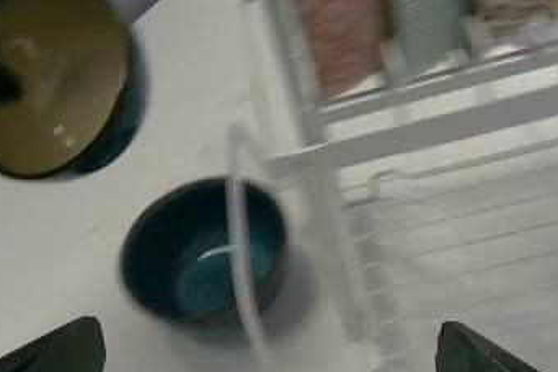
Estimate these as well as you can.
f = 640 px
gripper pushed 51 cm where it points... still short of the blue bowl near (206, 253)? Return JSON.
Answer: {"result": false}
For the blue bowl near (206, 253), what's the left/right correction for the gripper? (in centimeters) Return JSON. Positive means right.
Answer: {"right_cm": -7.1}
